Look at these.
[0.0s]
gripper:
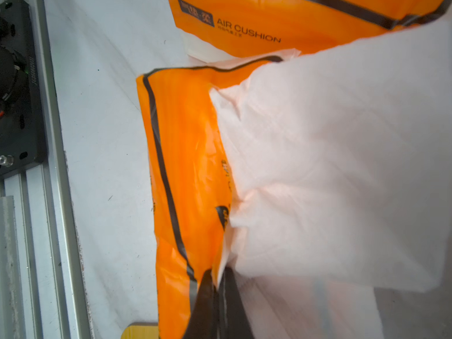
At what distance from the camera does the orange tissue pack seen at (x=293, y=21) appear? 10.4cm
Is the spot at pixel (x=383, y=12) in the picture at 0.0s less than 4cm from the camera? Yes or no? no
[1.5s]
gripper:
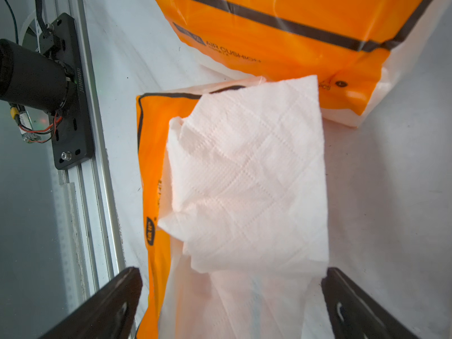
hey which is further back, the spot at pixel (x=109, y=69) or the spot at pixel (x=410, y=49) the spot at pixel (x=109, y=69)
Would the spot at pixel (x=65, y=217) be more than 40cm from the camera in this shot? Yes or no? no
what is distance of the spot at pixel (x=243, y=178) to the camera 8.1cm
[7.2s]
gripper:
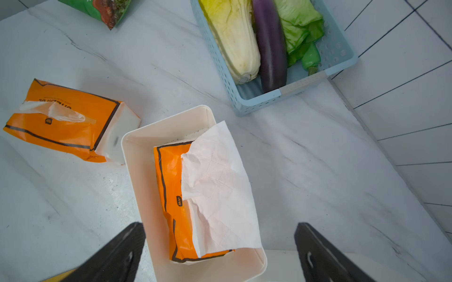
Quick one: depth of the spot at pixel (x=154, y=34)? 36.2cm
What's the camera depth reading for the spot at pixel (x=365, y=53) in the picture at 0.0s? 8.2cm
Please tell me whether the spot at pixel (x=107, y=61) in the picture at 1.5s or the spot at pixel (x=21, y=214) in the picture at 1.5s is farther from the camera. the spot at pixel (x=21, y=214) in the picture at 1.5s
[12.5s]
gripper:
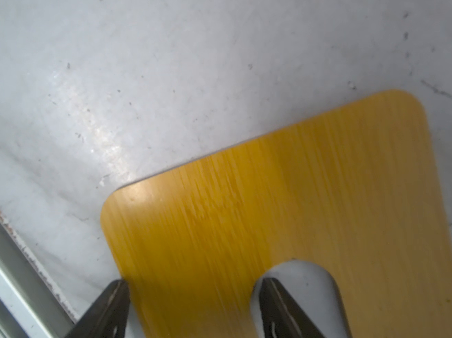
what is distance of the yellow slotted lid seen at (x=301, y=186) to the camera 9.4cm
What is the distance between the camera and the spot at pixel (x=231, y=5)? 8.2cm
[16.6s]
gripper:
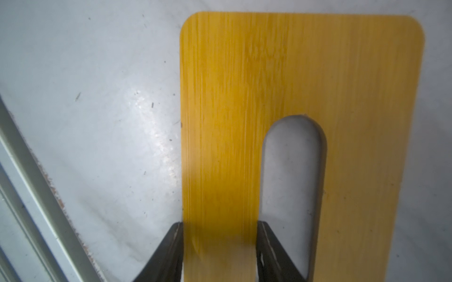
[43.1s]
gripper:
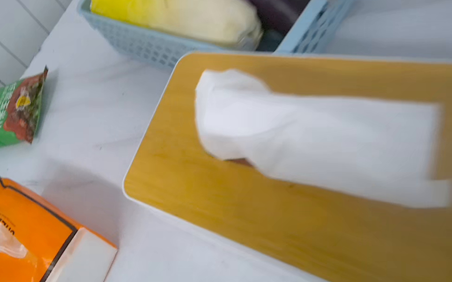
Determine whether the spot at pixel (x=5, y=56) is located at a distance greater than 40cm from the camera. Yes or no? yes
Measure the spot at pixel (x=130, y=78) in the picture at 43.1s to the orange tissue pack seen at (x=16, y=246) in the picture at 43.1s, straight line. 25.6cm
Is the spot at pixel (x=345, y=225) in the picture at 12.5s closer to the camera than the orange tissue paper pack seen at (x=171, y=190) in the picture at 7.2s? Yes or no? yes
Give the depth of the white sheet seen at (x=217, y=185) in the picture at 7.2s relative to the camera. 19.7cm
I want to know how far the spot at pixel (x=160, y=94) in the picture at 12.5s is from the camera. 8.4cm
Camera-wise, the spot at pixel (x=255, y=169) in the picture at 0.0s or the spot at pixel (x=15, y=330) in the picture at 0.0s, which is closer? the spot at pixel (x=255, y=169) in the picture at 0.0s
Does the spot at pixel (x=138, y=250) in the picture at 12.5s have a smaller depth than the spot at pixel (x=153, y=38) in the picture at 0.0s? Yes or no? yes
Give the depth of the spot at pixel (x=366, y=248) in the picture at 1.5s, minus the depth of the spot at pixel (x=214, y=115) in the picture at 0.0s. 4.9cm
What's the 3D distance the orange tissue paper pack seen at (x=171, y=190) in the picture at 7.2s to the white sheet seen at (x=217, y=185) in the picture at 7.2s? 6.5cm
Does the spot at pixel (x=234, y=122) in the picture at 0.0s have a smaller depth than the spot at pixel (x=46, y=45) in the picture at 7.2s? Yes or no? yes
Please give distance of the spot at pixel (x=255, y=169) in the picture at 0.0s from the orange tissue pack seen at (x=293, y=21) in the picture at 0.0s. 7.8cm
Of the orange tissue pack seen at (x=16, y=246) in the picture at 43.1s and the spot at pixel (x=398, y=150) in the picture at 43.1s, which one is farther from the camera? the orange tissue pack seen at (x=16, y=246) in the picture at 43.1s
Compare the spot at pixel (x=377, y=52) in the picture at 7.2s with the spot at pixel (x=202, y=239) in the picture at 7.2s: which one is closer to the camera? the spot at pixel (x=202, y=239) in the picture at 7.2s
